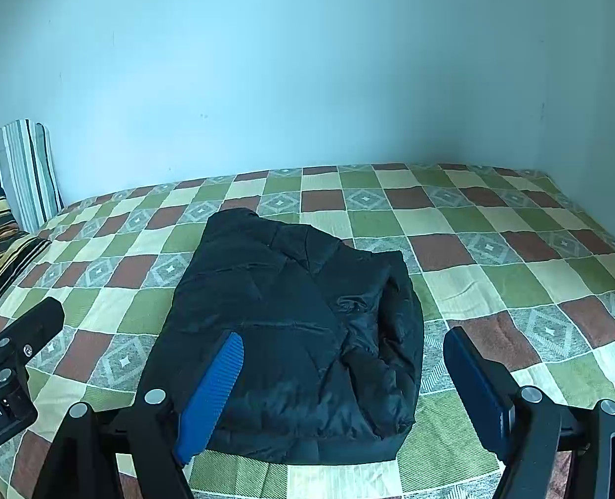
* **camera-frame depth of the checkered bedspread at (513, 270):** 0.410 m
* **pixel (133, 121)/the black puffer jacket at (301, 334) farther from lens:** pixel (133, 121)
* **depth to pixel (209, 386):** 0.086 m
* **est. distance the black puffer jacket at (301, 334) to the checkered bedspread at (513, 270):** 0.368 m
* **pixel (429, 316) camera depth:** 0.366 m
